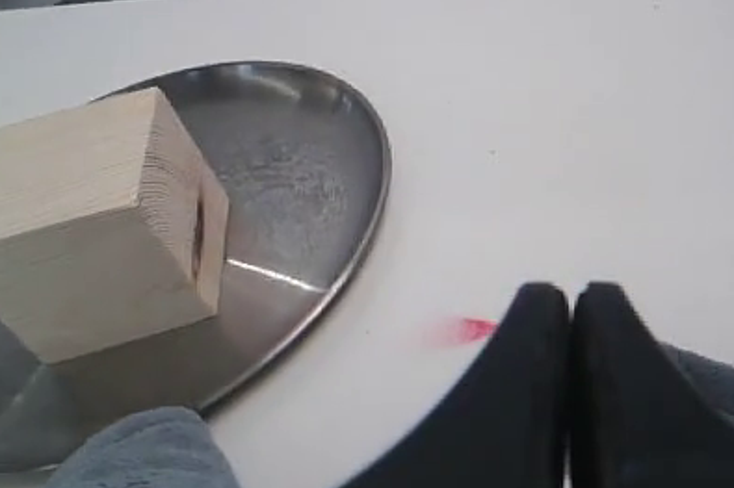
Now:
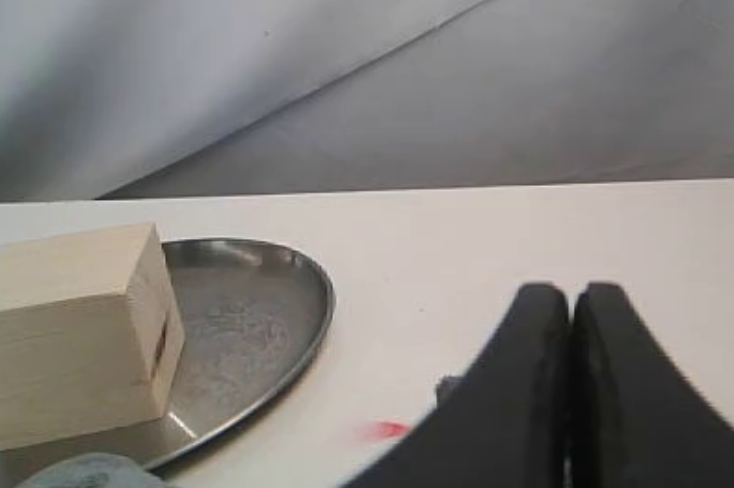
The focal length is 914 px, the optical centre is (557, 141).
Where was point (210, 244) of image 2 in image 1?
[236, 69]
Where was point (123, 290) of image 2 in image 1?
[135, 200]
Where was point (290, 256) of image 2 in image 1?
[336, 91]
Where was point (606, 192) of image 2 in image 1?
out of view
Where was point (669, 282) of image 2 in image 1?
out of view
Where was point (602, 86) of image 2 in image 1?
out of view
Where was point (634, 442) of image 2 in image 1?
on the gripper
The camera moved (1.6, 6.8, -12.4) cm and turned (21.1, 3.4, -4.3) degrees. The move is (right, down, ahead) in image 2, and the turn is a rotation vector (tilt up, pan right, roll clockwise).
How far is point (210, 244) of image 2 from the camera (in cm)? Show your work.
In image 1: (236, 69)
Lens distortion: small
With the camera's turn undone = (236, 69) rotated by (-21.1, -3.4, 4.3) degrees = (154, 387)
Disparity in y = 387 - 244 = 143 px
Pixels from centre = 387 - 141 = 246 px
Depth = (focal length × move down - pixels from centre × move ahead) / disparity = (914 × 6.8 - 246 × (-12.4)) / 143 = (6215.2 - (-3050.4)) / 143 = 9265.6 / 143 = 64.8 cm
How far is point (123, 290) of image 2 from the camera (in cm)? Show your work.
In image 1: (135, 200)
Lens distortion: small
With the camera's turn undone = (135, 200) rotated by (-21.1, -3.4, 4.3) degrees = (6, 531)
Disparity in y = 531 - 290 = 241 px
Pixels from centre = 531 - 141 = 390 px
Depth = (focal length × move down - pixels from centre × move ahead) / disparity = (914 × 6.8 - 390 × (-12.4)) / 241 = (6215.2 - (-4836)) / 241 = 11051.2 / 241 = 45.9 cm
